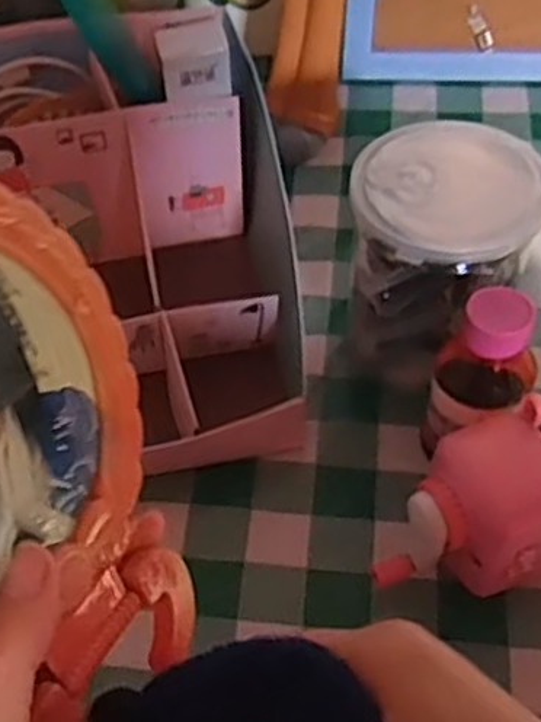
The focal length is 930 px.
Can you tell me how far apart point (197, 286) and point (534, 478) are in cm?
26.0

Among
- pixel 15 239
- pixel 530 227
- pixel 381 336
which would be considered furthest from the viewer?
pixel 381 336

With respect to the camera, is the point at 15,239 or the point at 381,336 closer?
the point at 15,239

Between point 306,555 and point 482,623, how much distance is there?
8.6 cm

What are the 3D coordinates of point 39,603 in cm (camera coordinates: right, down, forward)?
(-6.0, 6.3, 23.2)

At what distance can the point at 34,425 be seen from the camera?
0.265 m

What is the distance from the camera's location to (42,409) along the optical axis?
269 millimetres

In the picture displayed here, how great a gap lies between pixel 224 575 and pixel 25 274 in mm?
223

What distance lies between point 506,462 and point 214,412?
0.622 ft

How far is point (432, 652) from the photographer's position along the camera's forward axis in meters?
0.263

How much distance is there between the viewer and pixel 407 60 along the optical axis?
675 millimetres

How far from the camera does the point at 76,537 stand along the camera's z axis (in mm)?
271

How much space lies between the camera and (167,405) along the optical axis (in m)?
0.506

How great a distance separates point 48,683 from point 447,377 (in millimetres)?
251

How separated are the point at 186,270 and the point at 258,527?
0.192 meters

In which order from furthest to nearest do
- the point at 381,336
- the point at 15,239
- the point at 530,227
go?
the point at 381,336 → the point at 530,227 → the point at 15,239

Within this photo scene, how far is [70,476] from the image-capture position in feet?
0.902

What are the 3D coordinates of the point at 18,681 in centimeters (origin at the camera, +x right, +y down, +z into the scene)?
(-6.3, 8.1, 22.4)

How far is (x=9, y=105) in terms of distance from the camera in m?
0.525

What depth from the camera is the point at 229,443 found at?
478mm

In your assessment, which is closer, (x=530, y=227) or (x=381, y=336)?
(x=530, y=227)

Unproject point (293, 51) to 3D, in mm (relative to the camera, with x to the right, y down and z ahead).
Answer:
(12, -192, 611)

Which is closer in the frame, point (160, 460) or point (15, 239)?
point (15, 239)
